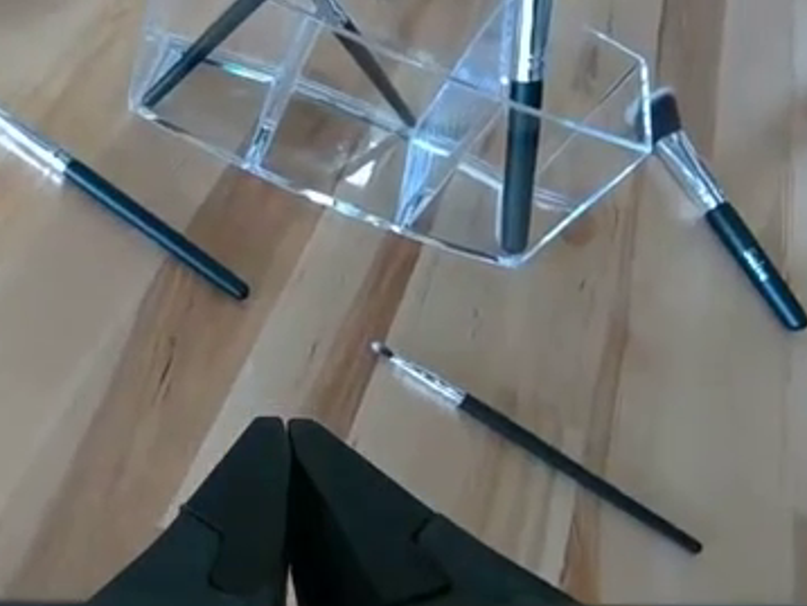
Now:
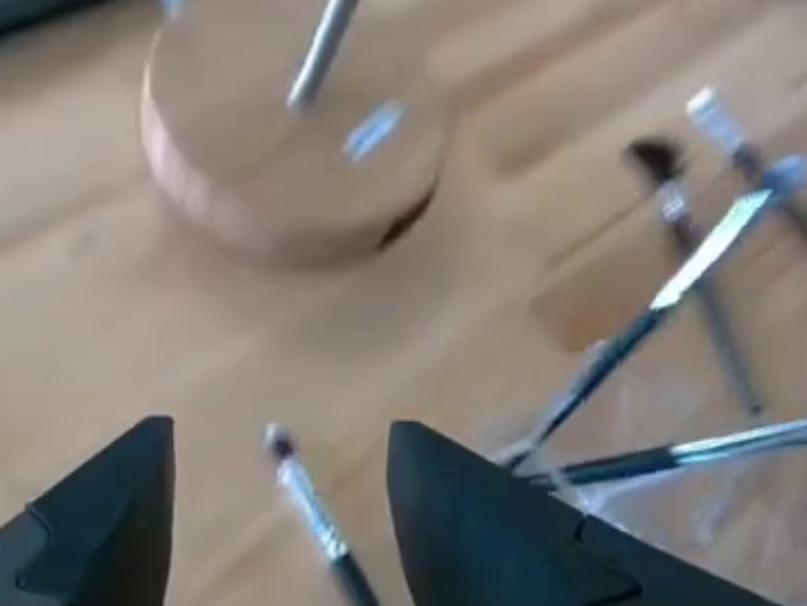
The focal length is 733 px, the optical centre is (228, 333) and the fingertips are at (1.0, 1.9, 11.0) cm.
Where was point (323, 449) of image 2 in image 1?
[21, 93]
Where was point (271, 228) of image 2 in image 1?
out of view
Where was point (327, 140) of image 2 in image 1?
out of view
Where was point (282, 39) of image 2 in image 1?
out of view
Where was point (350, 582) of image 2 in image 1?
[89, 180]
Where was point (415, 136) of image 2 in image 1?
out of view
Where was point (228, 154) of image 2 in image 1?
out of view
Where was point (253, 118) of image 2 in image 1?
out of view
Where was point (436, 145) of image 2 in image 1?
out of view
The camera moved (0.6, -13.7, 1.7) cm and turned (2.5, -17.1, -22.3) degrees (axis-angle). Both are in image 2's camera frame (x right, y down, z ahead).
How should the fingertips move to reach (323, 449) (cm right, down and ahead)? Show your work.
In image 1: (21, 93)
Lens distortion: small
Without the rotation = (21, 93) rotated by (-2.5, 17.1, 22.3) degrees = (337, 115)
Parallax in y = 115 − 449 = -334 px
Pixels from centre = 115 − 333 = -218 px
Depth = (focal length × move down − pixels from centre × move ahead) / parallax = (733 × (-13.7) − (-218) × 1.7) / (-334) = (-10042.1 − (-370.6)) / (-334) = -9671.5 / (-334) = 29.0 cm
Right of the camera = (x − centre x) × depth / focal length = (323 − 228) × 29.0 / 733 = 3.8 cm
Down from the camera = (y − centre y) × depth / focal length = (449 − 333) × 29.0 / 733 = 4.6 cm
From the fingertips = (right, down, depth) − fingertips = (3.8, 4.6, 29.0) − (1.0, 1.9, 11.0) = (2.8, 2.7, 18.0) cm
Between the fingers? no
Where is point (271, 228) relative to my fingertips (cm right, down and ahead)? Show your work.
In image 1: out of view, so can't triangulate
Estimated depth ≈ 29.9 cm
Right of the camera = (x − centre x) × depth / focal length = (271 − 228) × 29.9 / 733 = 1.8 cm
Down from the camera = (y − centre y) × depth / focal length = (228 − 333) × 29.9 / 733 = -4.3 cm
From the fingertips = (right, down, depth) − fingertips = (1.8, -4.3, 29.9) − (1.0, 1.9, 11.0) = (0.8, -6.2, 18.9) cm
Between the fingers? no
